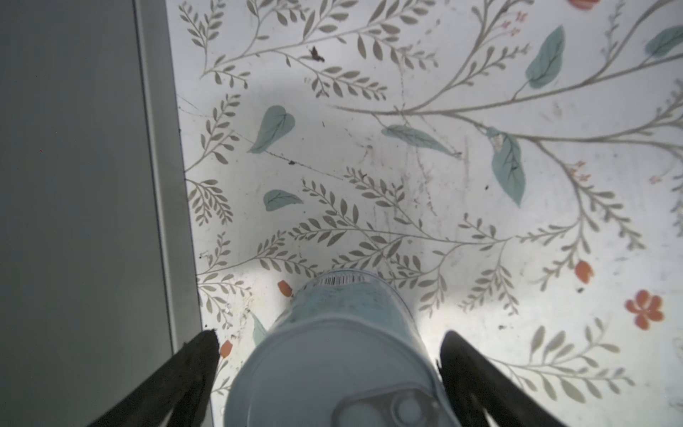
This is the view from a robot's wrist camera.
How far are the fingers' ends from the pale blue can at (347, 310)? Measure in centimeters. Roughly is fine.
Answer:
3 centimeters
